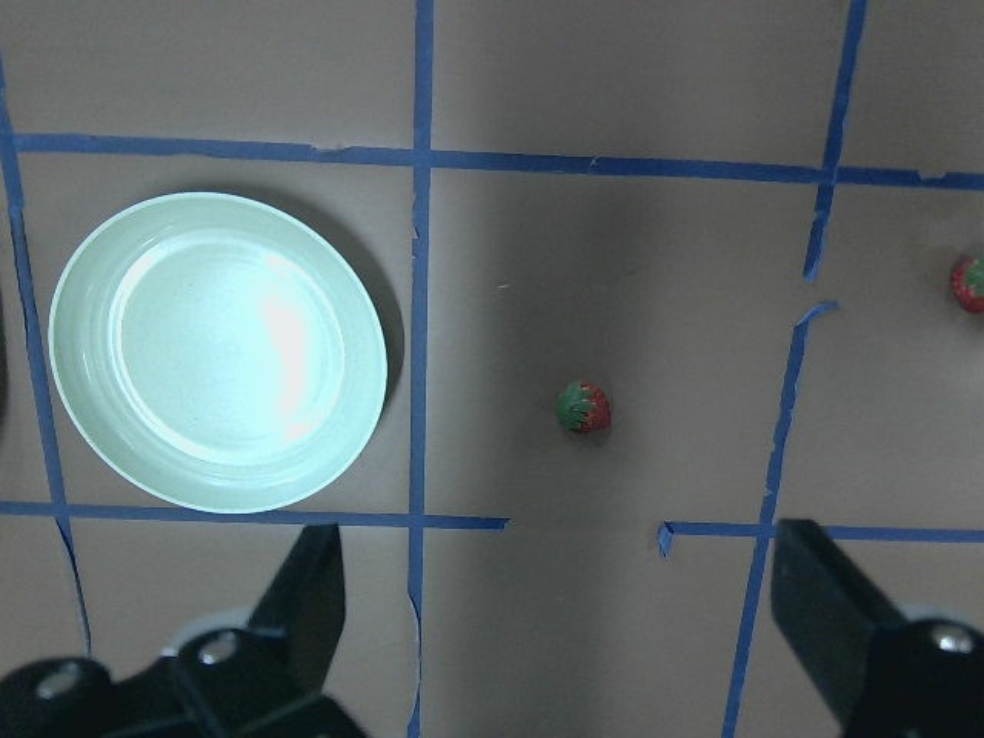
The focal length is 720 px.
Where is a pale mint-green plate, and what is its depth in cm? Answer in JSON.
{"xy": [217, 346], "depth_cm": 44.1}
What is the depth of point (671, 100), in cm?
40.7
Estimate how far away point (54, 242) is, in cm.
42.5
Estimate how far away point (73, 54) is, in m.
0.39
